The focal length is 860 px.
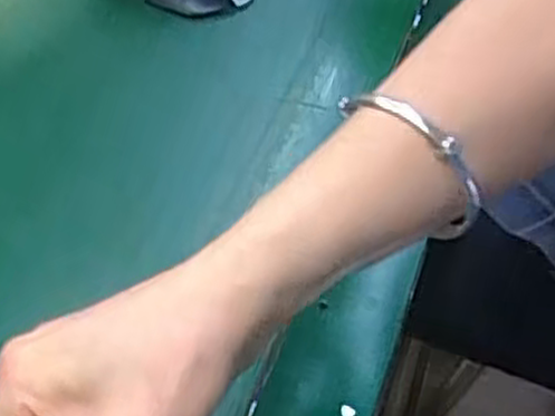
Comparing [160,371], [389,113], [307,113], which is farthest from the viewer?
[307,113]

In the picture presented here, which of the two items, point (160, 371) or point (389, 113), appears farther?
point (389, 113)

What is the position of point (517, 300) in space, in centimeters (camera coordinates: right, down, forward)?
(17.5, 6.9, 66.0)

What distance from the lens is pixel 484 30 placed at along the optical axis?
297 millimetres

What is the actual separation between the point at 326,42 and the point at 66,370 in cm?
38.3

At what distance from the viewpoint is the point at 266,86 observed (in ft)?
1.833

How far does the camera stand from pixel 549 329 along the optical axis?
679mm

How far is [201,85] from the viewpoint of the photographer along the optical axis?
54.6 centimetres

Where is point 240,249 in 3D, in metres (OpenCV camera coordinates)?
(-0.012, 0.013, 0.279)

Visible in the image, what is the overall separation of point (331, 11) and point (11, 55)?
247 mm

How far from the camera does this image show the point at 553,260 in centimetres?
64.0

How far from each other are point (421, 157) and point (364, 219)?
0.027m

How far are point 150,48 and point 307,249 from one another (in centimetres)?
31.7

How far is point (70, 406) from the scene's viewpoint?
0.273 meters

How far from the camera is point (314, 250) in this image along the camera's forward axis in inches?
10.79

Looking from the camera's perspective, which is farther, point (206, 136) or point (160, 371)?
point (206, 136)

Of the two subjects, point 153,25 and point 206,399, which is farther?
point 153,25

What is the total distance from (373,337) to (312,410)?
4.8cm

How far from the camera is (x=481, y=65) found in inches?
11.83

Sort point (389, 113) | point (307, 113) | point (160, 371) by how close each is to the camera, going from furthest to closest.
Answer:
point (307, 113) → point (389, 113) → point (160, 371)

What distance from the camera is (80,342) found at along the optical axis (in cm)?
27.1

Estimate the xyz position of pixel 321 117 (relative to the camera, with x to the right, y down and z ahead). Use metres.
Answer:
(0.025, -0.054, 0.517)
